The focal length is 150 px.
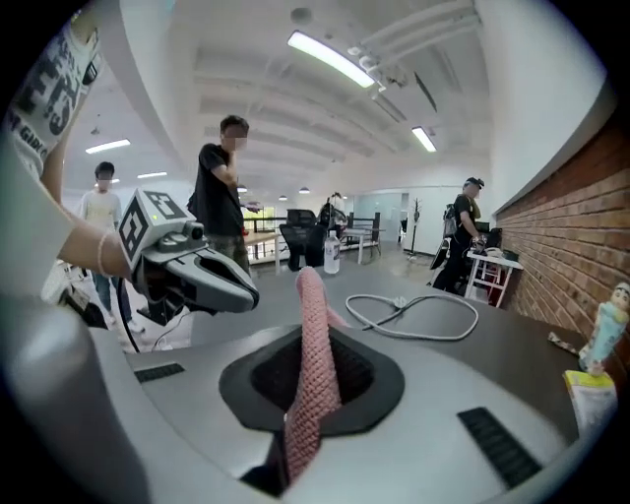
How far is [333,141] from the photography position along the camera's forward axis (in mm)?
3938

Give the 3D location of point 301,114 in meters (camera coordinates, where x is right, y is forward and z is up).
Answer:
(-0.384, 2.796, 3.238)

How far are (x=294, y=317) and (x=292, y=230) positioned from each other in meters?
1.243

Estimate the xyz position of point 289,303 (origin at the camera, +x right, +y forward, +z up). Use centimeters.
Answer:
(-8.9, 45.5, -17.3)

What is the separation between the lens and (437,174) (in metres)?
3.383

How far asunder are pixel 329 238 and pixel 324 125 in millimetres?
4209

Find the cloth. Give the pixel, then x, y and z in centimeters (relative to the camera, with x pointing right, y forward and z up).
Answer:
(312,364), at (-0.3, 6.8, -6.2)

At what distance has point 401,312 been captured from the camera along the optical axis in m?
0.395

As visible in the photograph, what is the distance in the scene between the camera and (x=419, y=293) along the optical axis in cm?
49.7

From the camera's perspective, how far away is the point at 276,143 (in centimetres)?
385.2

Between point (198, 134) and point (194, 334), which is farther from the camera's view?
point (198, 134)

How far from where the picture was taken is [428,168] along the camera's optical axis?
11.688 ft

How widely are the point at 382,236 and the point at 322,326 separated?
6.105 metres

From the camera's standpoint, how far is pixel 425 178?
12.208 feet

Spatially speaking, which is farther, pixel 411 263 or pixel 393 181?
pixel 393 181

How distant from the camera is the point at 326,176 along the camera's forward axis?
19.030 ft

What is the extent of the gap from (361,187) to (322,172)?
5.803ft

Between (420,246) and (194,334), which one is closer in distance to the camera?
(194,334)
